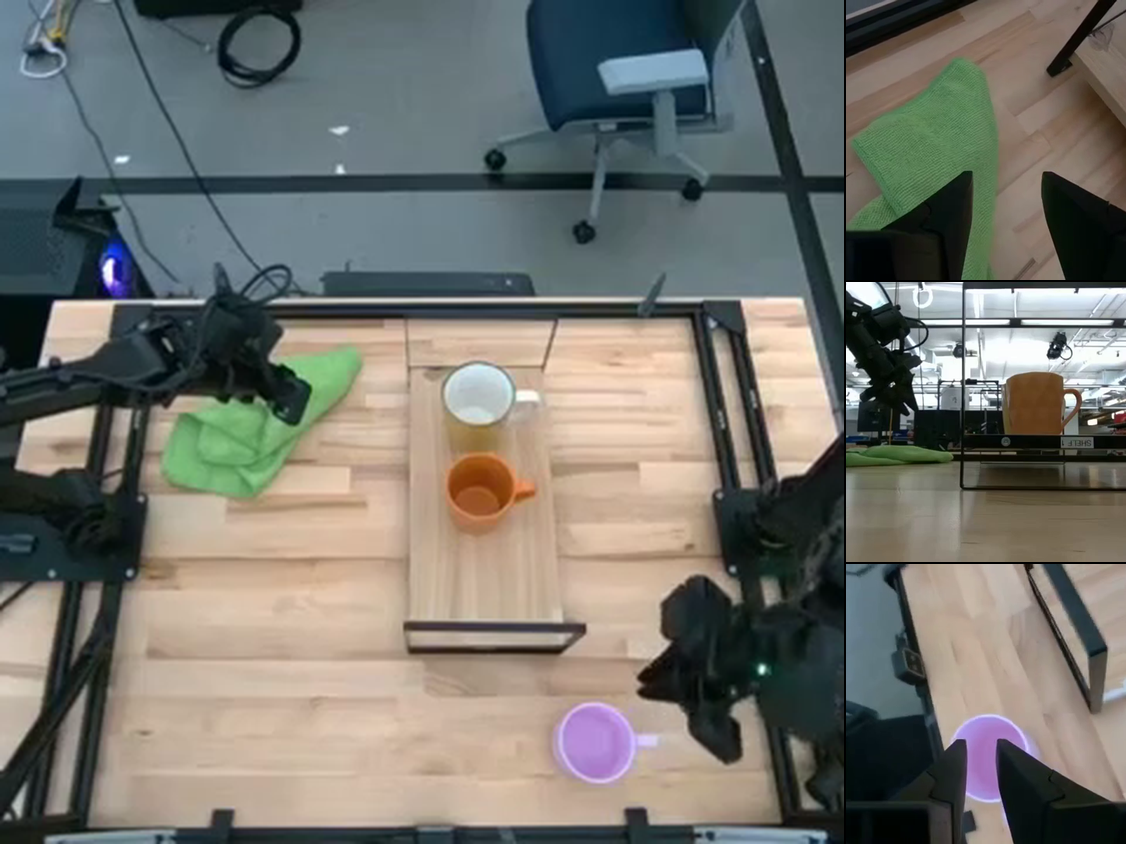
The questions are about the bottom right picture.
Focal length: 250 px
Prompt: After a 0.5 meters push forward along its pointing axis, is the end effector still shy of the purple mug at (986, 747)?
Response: No

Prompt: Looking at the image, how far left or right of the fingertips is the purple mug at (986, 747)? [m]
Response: Laterally, the purple mug at (986, 747) lies away from the gripper tips by 0.021 meters to the right.

